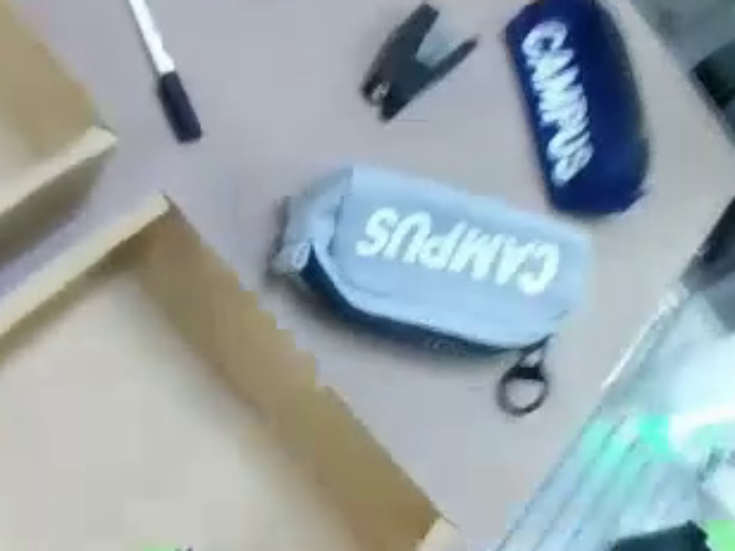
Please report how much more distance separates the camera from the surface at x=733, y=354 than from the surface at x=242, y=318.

429 millimeters

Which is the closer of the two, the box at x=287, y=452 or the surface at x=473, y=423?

the box at x=287, y=452

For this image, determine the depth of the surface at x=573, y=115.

722 millimeters

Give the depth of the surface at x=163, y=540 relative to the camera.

447 millimeters

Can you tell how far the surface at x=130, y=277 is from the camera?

493 millimeters

